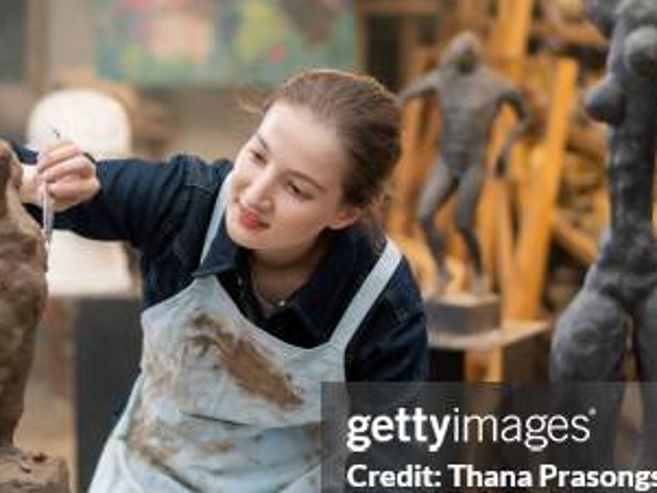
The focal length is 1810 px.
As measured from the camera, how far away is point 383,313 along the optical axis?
2.74 metres

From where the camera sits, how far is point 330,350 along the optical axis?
2703 mm

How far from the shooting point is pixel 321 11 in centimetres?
677

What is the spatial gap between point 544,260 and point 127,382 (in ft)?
7.08

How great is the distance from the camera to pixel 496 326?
4.65m

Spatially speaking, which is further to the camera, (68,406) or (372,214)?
(68,406)

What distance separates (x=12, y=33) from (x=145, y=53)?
2.96ft

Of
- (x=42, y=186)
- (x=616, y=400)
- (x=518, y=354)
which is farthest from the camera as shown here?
(x=518, y=354)

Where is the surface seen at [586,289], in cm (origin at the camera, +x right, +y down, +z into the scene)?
(27, 4, 190)

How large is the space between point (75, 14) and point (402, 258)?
475 centimetres

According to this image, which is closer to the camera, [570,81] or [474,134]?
[474,134]

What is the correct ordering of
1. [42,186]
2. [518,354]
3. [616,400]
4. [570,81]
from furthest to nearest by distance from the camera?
[570,81] > [518,354] > [42,186] > [616,400]

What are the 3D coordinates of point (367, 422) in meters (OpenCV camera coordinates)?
(0.05, 0.20, 2.10)

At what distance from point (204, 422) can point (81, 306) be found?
1637mm

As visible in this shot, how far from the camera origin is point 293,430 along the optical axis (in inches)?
108

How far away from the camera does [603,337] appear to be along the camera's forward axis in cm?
188

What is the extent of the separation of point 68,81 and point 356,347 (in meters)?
4.21

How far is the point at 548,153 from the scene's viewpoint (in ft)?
19.8

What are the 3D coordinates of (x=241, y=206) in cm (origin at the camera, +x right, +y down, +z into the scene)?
(-12, -6, 255)

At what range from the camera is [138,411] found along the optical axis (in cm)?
287

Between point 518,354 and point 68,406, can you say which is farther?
point 68,406

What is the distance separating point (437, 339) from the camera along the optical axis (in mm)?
4478

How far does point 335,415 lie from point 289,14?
4.52 metres
